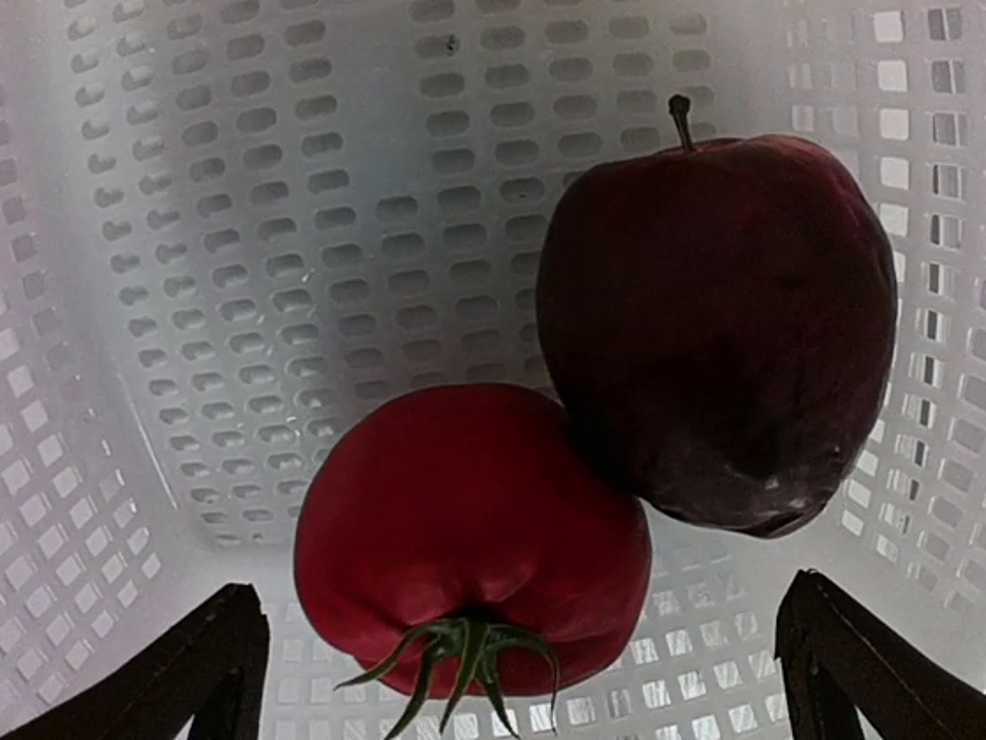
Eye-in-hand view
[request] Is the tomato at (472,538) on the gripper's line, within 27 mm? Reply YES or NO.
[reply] YES.
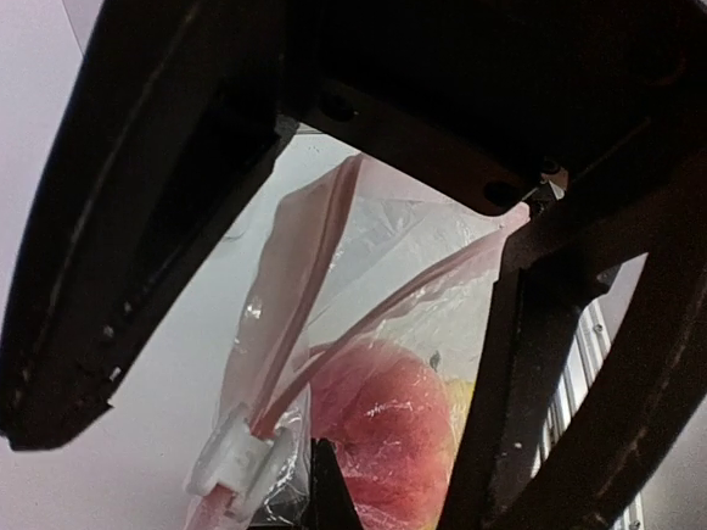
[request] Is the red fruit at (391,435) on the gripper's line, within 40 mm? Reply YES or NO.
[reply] YES.
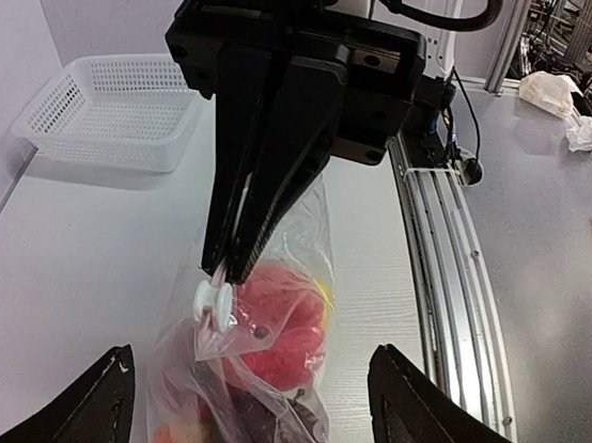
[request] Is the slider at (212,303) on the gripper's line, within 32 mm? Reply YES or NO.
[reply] YES.
